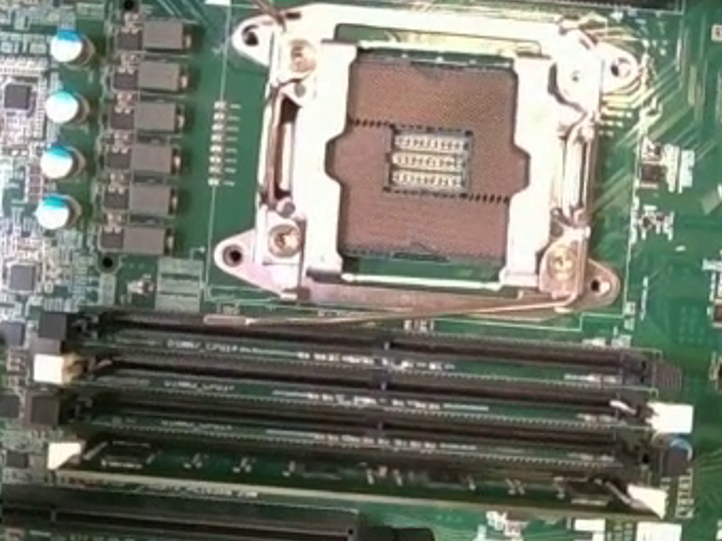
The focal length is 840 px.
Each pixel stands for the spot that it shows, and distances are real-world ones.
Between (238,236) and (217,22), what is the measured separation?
0.055 metres

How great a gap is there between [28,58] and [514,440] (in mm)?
159

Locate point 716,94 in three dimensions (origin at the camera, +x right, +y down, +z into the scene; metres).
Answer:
(0.092, -0.046, 0.216)

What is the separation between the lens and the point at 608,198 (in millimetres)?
217

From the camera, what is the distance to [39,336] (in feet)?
0.638

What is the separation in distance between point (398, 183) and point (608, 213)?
5.5 cm

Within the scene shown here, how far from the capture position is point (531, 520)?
0.220 meters

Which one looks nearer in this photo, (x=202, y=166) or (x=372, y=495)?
(x=372, y=495)

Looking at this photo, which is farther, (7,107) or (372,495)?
(7,107)

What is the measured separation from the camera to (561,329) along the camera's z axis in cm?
21.7

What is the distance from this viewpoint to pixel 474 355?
215 mm

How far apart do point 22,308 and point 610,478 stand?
0.510 ft

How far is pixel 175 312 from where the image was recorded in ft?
0.696

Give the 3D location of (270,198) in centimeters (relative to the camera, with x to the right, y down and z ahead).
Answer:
(-2.3, -1.8, 21.1)

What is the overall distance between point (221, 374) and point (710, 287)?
0.419ft

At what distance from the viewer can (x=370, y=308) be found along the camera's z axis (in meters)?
0.215

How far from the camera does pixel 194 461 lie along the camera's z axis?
201 mm

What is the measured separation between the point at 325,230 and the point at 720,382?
109 millimetres

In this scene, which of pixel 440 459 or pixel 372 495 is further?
pixel 440 459

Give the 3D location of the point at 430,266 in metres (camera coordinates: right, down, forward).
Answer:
(0.017, -0.001, 0.214)

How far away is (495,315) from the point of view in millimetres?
215
